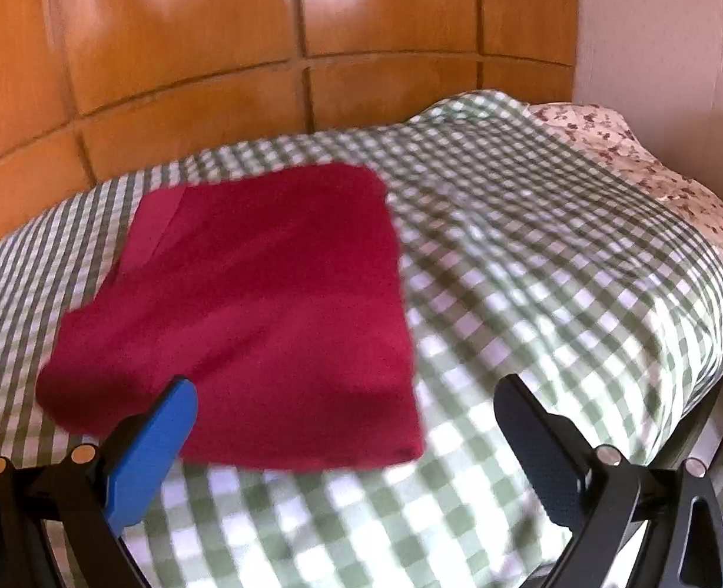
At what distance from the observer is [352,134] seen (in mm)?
546

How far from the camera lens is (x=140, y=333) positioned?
0.168 m

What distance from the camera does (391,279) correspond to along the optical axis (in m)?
0.211

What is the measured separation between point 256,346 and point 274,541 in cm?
10.0

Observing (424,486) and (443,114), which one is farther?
(443,114)

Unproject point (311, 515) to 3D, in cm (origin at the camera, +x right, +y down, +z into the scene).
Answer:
(-2.3, 10.8, 15.3)

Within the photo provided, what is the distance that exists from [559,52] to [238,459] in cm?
105.2

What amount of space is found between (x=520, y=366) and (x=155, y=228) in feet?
0.925

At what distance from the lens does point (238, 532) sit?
14.3 centimetres

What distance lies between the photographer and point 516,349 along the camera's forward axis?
210 millimetres

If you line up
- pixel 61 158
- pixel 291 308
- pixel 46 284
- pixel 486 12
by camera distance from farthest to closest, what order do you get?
pixel 486 12 → pixel 61 158 → pixel 46 284 → pixel 291 308

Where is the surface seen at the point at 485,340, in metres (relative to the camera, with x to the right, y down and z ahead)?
(0.079, 0.030, 0.221)

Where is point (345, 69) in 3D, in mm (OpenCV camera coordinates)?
(-25, -403, 565)

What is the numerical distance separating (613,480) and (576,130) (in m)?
0.804

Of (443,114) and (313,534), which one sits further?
(443,114)

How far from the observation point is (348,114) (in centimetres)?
62.9

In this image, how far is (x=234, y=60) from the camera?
1.572 ft

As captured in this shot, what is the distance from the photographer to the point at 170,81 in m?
0.451

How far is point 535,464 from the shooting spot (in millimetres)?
81

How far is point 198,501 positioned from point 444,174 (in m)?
0.453

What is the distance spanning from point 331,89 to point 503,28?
431 millimetres

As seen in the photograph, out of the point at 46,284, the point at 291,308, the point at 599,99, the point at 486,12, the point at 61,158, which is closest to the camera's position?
the point at 291,308

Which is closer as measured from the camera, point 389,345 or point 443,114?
point 389,345
